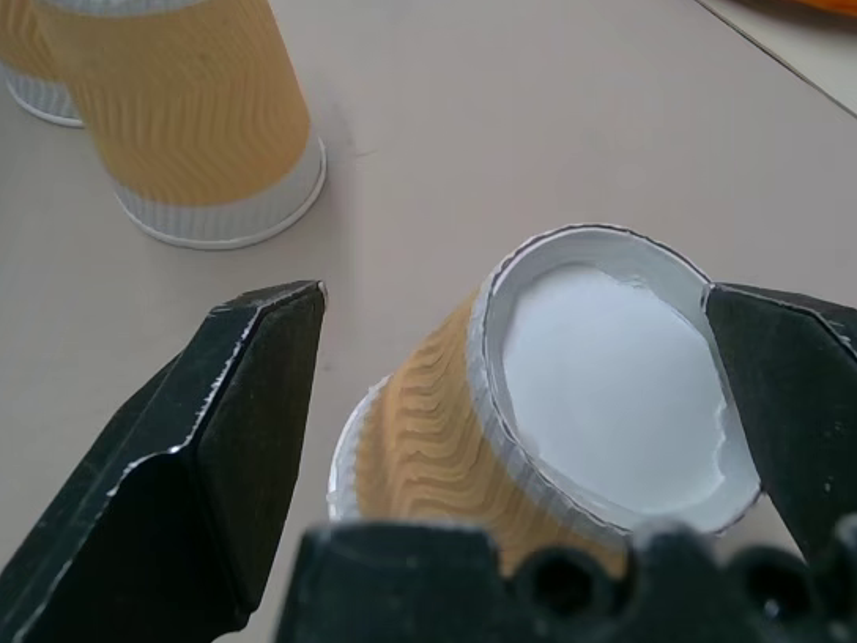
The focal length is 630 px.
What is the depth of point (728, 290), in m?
0.099
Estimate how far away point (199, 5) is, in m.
0.149
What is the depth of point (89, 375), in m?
0.172
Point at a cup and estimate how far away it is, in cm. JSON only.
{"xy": [152, 5], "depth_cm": 14.3}
